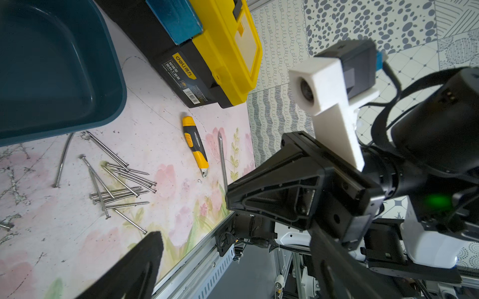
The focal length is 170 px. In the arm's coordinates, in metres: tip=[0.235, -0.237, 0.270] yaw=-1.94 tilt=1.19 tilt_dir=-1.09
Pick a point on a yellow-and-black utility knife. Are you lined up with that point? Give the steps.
Yellow-and-black utility knife: at (192, 136)
Spot straight below the gripper: (72, 218)
Gap right in the picture ≈ 0.175 m
Gap up in the picture ≈ 0.158 m
Picture right, in the arm's axes = (cos(yaw), sin(yaw)) = (cos(-1.94), sin(-1.94)) = (-0.361, -0.933)
Picture up, in the arm's axes = (-sin(yaw), cos(yaw)) = (0.933, -0.361)
Move = gap right * picture right + gap up * picture up = 0.175 * (-0.361, -0.933) + 0.158 * (0.933, -0.361) = (0.084, -0.220) m
Goal = tip + move = (0.235, -0.237) + (0.084, -0.220) = (0.319, -0.457) m
Distance to move = sqrt(0.084^2 + (-0.220)^2) = 0.235 m
Lined up (within 0.02 m)? 0.235 >= 0.02, so no
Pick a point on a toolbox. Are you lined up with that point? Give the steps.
Toolbox: at (208, 63)
Spot straight below the gripper: (72, 218)
Gap right in the picture ≈ 0.085 m
Gap up in the picture ≈ 0.228 m
Picture right, in the arm's axes = (cos(yaw), sin(yaw)) = (cos(-1.94), sin(-1.94)) = (-0.361, -0.933)
Picture up, in the arm's axes = (-sin(yaw), cos(yaw)) = (0.933, -0.361)
Move = gap right * picture right + gap up * picture up = 0.085 * (-0.361, -0.933) + 0.228 * (0.933, -0.361) = (0.182, -0.162) m
Goal = tip + move = (0.235, -0.237) + (0.182, -0.162) = (0.417, -0.399) m
Distance to move = sqrt(0.182^2 + (-0.162)^2) = 0.244 m
Lined up (within 0.02 m)? 0.244 >= 0.02, so no
